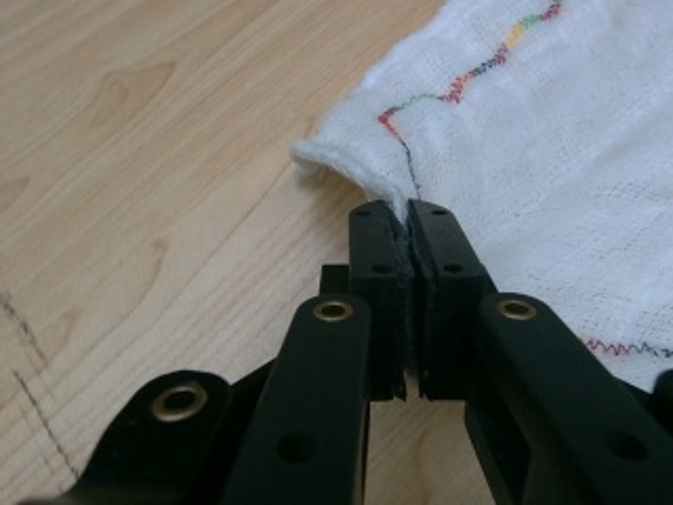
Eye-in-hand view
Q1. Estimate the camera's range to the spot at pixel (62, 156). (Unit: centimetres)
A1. 16.6

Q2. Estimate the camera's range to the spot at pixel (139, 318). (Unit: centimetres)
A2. 13.6

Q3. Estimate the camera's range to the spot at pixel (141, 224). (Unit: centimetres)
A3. 14.9

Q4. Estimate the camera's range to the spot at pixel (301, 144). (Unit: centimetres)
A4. 12.4

